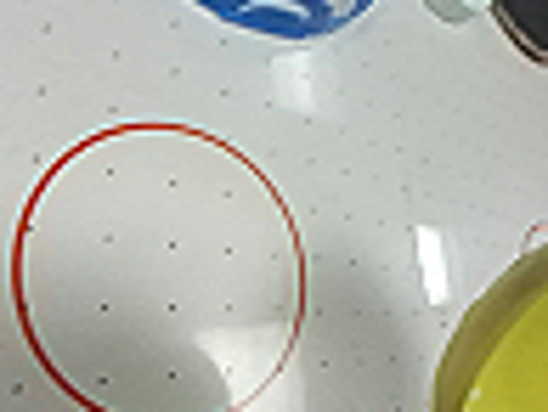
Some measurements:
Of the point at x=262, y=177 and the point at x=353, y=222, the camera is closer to the point at x=262, y=177.
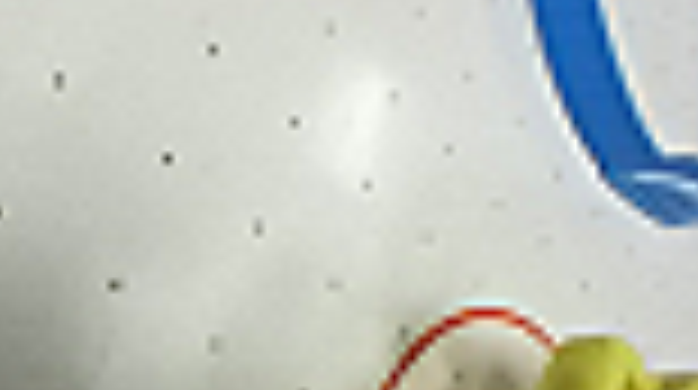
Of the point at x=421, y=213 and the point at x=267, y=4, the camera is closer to the point at x=267, y=4.
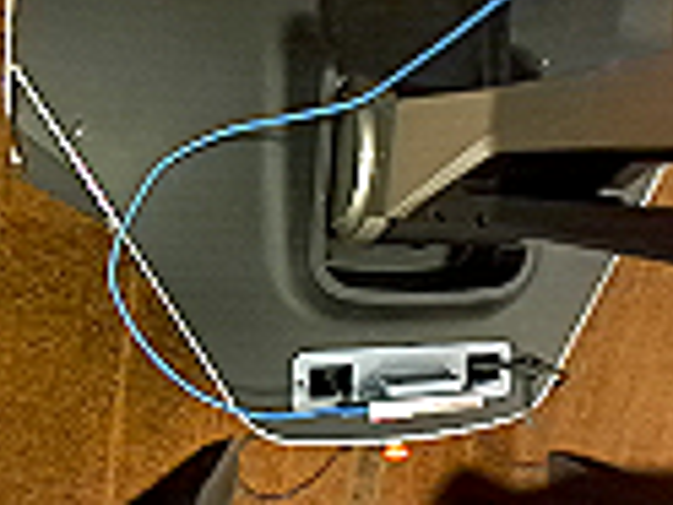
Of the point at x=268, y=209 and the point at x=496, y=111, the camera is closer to the point at x=496, y=111.
